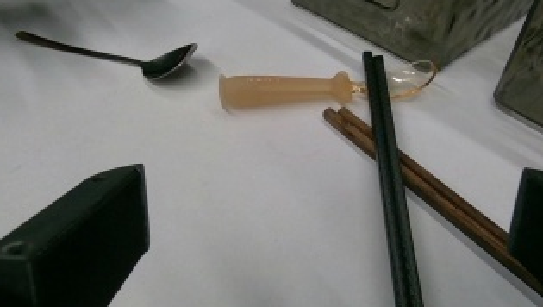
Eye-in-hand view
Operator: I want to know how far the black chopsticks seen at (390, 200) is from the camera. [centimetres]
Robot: 16.5 cm
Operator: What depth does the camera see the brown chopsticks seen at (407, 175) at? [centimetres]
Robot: 17.9 cm
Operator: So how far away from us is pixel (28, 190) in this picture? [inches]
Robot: 8.2 in
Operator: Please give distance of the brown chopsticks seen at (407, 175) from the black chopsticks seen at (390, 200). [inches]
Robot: 0.9 in
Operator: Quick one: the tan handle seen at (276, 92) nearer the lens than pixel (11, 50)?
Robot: Yes
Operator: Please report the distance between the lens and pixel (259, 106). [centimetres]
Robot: 23.0 cm
